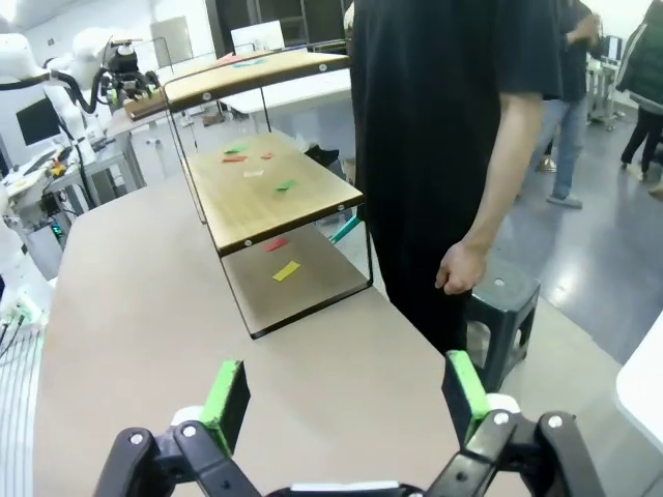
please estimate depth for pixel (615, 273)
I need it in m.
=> 1.74 meters
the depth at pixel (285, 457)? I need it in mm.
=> 379 millimeters
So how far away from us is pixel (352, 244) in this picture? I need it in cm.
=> 227 centimeters
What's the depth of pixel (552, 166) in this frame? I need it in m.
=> 2.78 meters
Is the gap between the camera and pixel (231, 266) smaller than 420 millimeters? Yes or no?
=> No
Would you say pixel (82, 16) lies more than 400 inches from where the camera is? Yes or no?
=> No
